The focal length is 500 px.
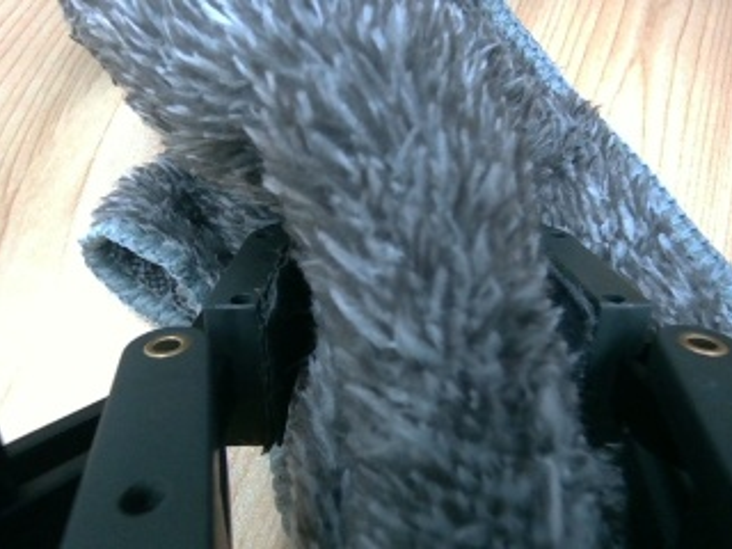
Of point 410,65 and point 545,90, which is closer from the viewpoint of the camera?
point 410,65

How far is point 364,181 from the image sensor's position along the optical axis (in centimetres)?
6.8

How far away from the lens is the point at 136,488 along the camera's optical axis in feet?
0.153

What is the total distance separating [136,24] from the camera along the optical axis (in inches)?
3.17

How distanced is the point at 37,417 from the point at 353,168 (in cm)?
8.7

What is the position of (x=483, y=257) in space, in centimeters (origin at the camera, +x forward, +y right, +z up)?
(6.3, 1.5, 0.2)

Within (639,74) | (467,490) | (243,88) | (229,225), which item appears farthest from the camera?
(639,74)

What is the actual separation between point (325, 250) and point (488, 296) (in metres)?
0.022

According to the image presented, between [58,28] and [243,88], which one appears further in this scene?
[58,28]

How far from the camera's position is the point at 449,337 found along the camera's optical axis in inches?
2.36

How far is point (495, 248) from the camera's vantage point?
64 millimetres

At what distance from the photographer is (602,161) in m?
0.110

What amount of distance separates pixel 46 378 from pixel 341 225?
8.1 cm

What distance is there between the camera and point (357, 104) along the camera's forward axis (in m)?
0.070

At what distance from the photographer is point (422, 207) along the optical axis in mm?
66

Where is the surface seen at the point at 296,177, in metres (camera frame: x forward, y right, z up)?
(0.070, -0.010, 0.014)

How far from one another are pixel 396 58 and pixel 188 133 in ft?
0.129

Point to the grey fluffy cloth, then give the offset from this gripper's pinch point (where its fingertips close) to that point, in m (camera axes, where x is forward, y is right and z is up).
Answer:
[415, 229], offset (-0.046, -0.005, 0.008)
